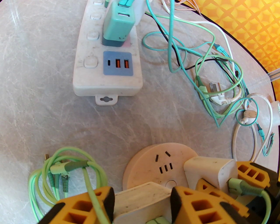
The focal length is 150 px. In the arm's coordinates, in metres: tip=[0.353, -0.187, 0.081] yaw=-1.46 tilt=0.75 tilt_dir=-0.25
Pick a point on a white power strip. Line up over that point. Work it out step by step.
White power strip: pixel (107, 65)
Spot straight below the gripper: (110, 169)
Offset right in the picture ≈ -0.013 m
Offset up in the picture ≈ 0.112 m
Picture right, in the arm's axes = (cos(yaw), sin(yaw)) = (cos(-1.46), sin(-1.46)) = (0.111, -0.994)
Picture up, in the arm's axes = (-sin(yaw), cos(yaw)) = (0.994, 0.111)
Move = offset right · picture right + offset up · picture up = -0.013 · (0.111, -0.994) + 0.112 · (0.994, 0.111) = (0.110, 0.025) m
Goal = tip + move = (0.353, -0.187) + (0.110, 0.025) = (0.463, -0.162) m
Length of the move = √(0.110² + 0.025²) = 0.113 m
Lined up already (within 0.02 m)? 0.113 ≥ 0.02, so no
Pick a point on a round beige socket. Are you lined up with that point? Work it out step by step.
Round beige socket: pixel (153, 166)
Spot straight below the gripper: (110, 169)
Offset right in the picture ≈ 0.039 m
Offset up in the picture ≈ 0.006 m
Picture right, in the arm's axes = (cos(yaw), sin(yaw)) = (cos(-1.46), sin(-1.46)) = (0.111, -0.994)
Picture up, in the arm's axes = (-sin(yaw), cos(yaw)) = (0.994, 0.111)
Move = offset right · picture right + offset up · picture up = 0.039 · (0.111, -0.994) + 0.006 · (0.994, 0.111) = (0.010, -0.038) m
Goal = tip + move = (0.353, -0.187) + (0.010, -0.038) = (0.363, -0.225) m
Length of the move = √(0.010² + (-0.038)²) = 0.039 m
Lined up (within 0.02 m)? 0.039 ≥ 0.02, so no
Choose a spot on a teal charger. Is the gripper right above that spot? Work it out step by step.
Teal charger: pixel (119, 26)
Spot straight below the gripper: (110, 169)
Offset right in the picture ≈ -0.012 m (measured in the arm's xy plane; from this camera angle, the point appears right of the landing spot)
Offset up in the picture ≈ 0.139 m
Picture right, in the arm's axes = (cos(yaw), sin(yaw)) = (cos(-1.46), sin(-1.46)) = (0.111, -0.994)
Picture up, in the arm's axes = (-sin(yaw), cos(yaw)) = (0.994, 0.111)
Move = offset right · picture right + offset up · picture up = -0.012 · (0.111, -0.994) + 0.139 · (0.994, 0.111) = (0.137, 0.027) m
Goal = tip + move = (0.353, -0.187) + (0.137, 0.027) = (0.490, -0.160) m
Length of the move = √(0.137² + 0.027²) = 0.140 m
Lined up (within 0.02 m)? 0.140 ≥ 0.02, so no
